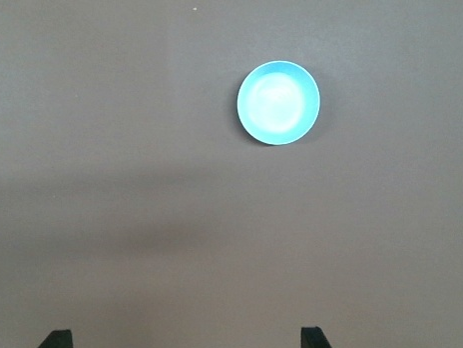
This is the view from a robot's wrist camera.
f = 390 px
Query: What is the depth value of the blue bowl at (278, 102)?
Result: 0.603 m.
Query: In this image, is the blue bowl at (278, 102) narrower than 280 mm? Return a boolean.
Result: True
